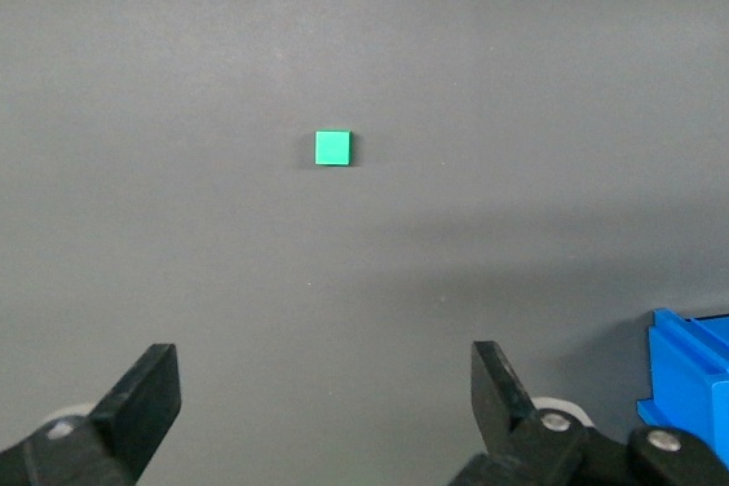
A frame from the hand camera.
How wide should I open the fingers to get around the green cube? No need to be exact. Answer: Close to 4 cm.
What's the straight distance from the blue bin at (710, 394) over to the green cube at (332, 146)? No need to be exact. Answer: They're about 42 cm apart.
